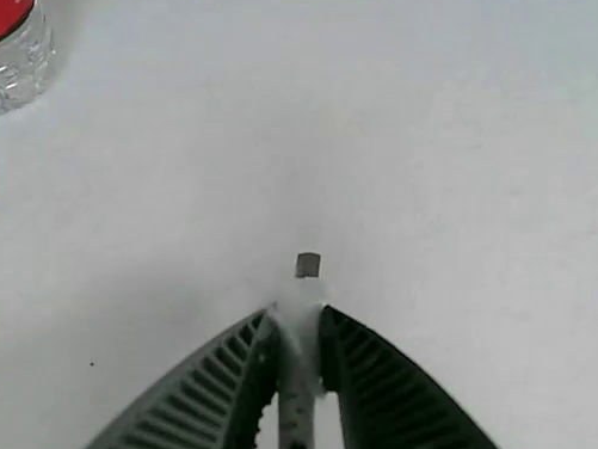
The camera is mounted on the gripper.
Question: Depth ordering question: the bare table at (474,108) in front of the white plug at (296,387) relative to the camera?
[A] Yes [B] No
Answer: B

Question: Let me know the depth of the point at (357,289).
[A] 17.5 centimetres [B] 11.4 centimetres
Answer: A

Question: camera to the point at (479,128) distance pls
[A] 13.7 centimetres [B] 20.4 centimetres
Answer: B

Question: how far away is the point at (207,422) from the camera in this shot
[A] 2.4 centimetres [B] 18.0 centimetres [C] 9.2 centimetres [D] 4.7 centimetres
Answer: C

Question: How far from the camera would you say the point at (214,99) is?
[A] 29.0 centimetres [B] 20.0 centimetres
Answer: B

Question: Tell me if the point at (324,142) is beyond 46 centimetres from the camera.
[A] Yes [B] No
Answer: B

